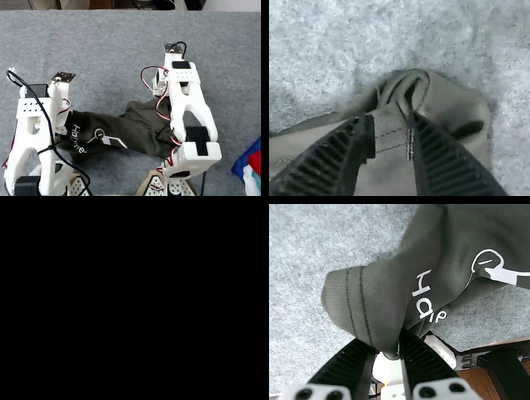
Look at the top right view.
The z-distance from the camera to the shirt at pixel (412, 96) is 14.2 cm.
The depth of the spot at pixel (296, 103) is 16.4 cm.
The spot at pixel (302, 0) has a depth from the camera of 14.2 cm.
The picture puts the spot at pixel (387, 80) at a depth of 15.3 cm.
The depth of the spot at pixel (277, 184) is 9.2 cm.
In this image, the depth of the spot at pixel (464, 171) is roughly 9.9 cm.
